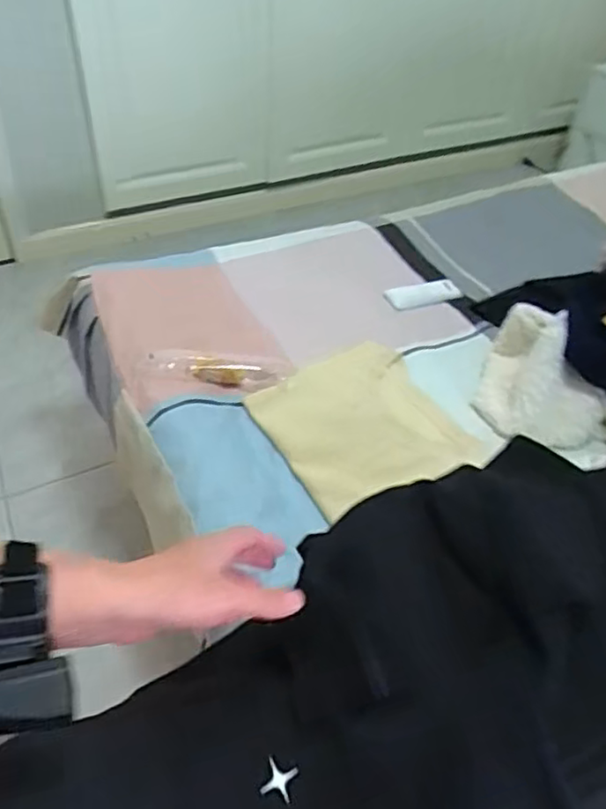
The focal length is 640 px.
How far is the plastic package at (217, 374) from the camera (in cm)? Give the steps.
Edge pixels: (144, 367), (285, 378)
Actual span parallel to the image plane ~ 19.0 cm
Apparent span = sqrt((285 - 144)**2 + (378 - 367)**2) = 141 px
Distance = focal length * actual span / apparent span = 640 * 19.0 / 141 = 86.2 cm
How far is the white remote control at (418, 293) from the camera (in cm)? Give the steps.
Edge pixels: (387, 301), (458, 288)
Actual span parallel to the image plane ~ 12.3 cm
Apparent span = sqrt((458 - 387)**2 + (301 - 288)**2) = 72 px
Distance = focal length * actual span / apparent span = 640 * 12.3 / 72 = 109.3 cm
